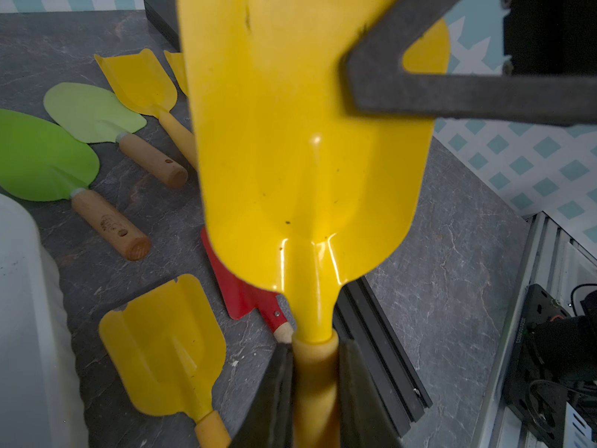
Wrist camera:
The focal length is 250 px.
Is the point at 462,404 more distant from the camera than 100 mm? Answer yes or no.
Yes
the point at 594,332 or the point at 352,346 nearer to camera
The point at 352,346
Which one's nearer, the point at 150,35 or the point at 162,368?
The point at 162,368
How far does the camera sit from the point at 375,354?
243 mm
